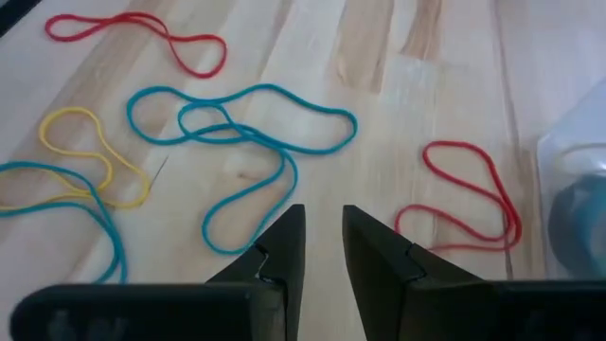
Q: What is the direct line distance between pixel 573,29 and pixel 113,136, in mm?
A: 402 millimeters.
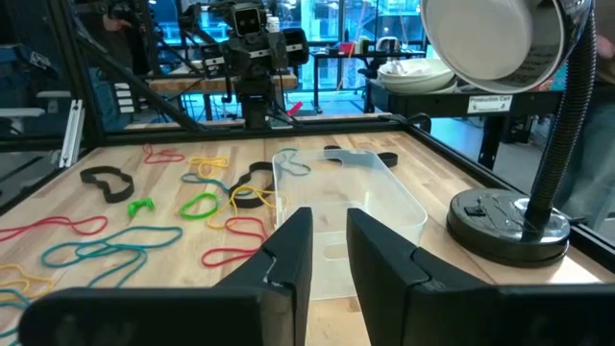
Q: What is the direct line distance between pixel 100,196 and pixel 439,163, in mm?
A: 587 millimeters.
